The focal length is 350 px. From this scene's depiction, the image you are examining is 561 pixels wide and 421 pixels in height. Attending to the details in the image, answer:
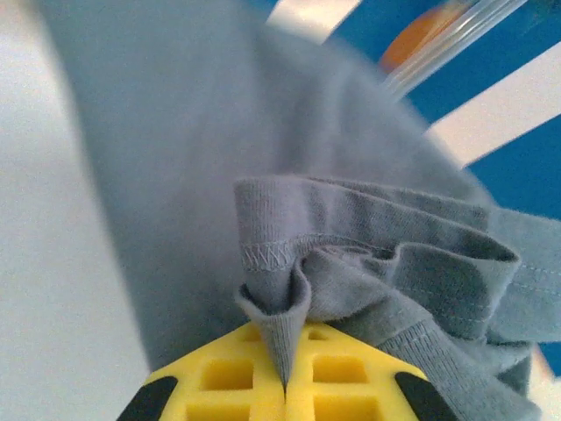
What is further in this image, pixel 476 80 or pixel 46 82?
pixel 476 80

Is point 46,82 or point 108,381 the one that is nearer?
point 108,381

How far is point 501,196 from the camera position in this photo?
0.653m

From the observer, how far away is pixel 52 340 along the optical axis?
0.841 feet

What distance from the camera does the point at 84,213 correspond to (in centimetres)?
31.8

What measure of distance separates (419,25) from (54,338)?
0.714 metres

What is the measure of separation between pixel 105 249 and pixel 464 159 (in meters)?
0.669

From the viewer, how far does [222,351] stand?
74mm

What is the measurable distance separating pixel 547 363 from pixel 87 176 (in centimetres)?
78.7

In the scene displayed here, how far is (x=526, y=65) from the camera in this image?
623 mm

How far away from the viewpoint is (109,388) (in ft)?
0.872

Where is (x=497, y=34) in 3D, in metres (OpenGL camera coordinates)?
(0.413, 0.334, -0.650)

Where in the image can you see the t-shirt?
(351, 264)

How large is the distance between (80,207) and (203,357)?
30.2 centimetres

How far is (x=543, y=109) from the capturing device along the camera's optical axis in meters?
0.608

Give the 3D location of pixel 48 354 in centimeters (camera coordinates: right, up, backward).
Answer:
(-17.1, -10.7, -25.1)

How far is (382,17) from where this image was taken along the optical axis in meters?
0.572

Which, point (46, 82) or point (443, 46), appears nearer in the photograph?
point (46, 82)
